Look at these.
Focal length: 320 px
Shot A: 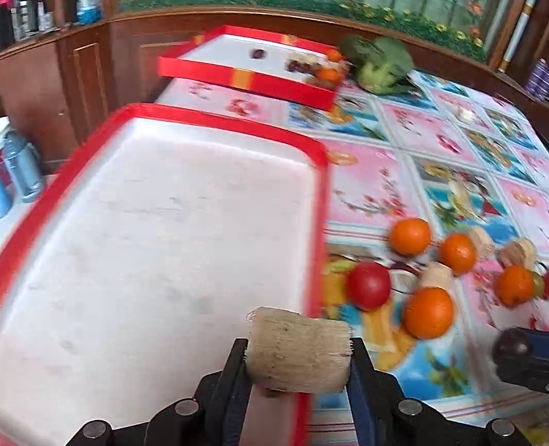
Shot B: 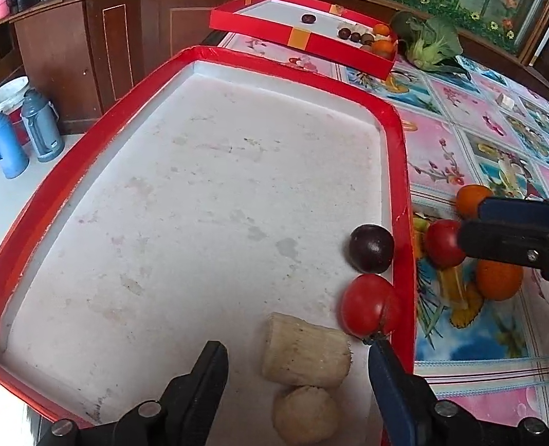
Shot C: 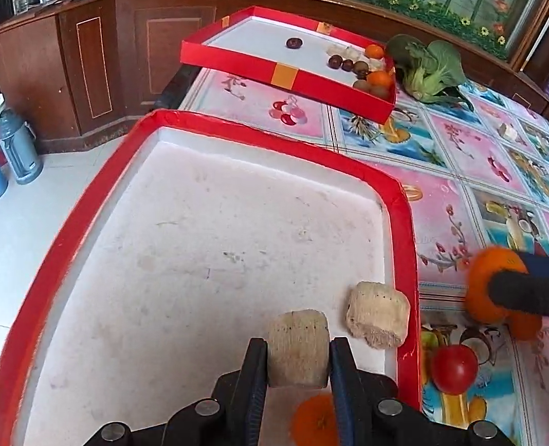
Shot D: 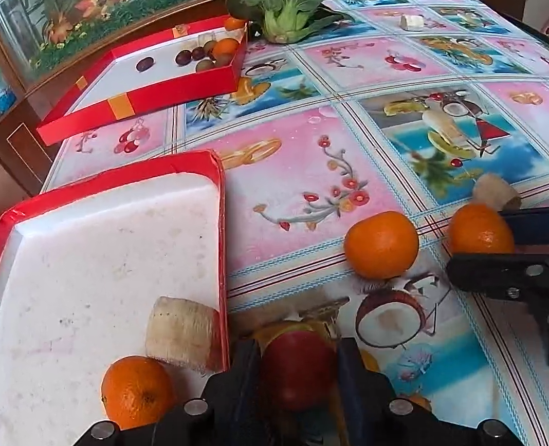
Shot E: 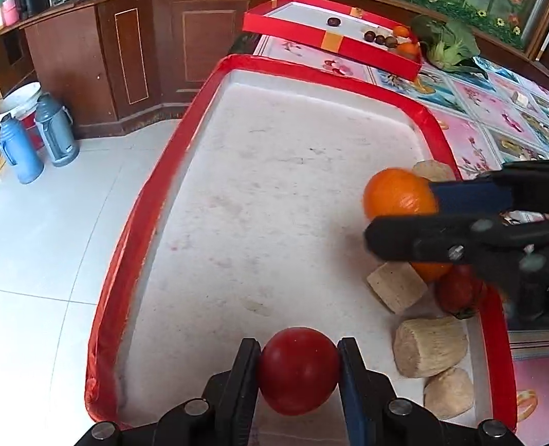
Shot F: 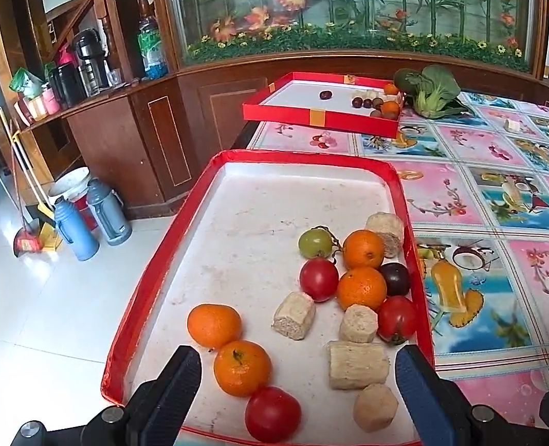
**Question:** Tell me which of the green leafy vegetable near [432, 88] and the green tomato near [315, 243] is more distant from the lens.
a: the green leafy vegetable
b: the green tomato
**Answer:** a

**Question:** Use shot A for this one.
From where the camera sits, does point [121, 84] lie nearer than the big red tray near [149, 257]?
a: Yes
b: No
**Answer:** b

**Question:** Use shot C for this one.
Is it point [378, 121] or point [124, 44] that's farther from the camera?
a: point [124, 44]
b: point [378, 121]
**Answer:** a

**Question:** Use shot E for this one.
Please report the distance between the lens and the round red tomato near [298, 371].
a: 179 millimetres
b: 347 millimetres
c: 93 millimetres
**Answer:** c

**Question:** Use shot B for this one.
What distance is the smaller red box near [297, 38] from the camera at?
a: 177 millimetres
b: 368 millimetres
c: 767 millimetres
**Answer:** b

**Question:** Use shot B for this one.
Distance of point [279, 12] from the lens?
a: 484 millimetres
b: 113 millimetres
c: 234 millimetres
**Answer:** a

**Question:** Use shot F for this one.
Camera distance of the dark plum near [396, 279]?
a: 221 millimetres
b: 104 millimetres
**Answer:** a

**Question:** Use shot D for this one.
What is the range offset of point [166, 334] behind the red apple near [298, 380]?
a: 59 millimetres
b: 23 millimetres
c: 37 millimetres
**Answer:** b

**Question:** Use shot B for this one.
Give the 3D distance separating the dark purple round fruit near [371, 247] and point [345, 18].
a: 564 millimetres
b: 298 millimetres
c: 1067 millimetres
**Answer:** a

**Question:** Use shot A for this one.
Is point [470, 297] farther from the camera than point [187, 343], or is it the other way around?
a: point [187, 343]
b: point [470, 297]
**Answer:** b

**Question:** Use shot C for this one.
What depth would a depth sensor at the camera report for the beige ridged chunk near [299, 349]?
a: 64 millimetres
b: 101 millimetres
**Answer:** b

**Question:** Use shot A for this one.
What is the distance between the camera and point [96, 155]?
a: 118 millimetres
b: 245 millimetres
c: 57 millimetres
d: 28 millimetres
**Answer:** b

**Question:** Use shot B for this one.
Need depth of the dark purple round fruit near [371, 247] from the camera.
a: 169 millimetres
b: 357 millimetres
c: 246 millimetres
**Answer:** a

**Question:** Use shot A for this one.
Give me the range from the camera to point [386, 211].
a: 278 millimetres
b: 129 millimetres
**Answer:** a

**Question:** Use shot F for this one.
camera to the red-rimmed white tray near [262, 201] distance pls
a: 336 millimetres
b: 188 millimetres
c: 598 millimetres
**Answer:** a

